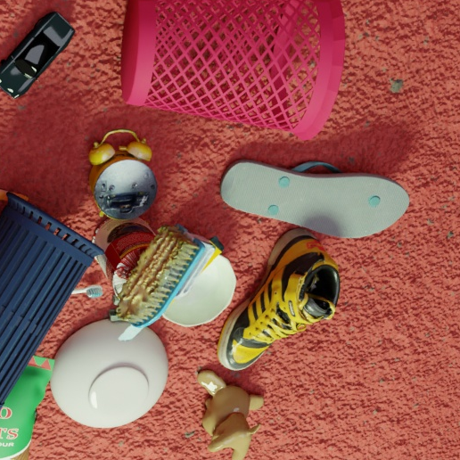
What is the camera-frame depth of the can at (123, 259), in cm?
106.9
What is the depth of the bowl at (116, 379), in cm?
117.3
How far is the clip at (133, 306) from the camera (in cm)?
115.6
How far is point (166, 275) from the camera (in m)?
0.97
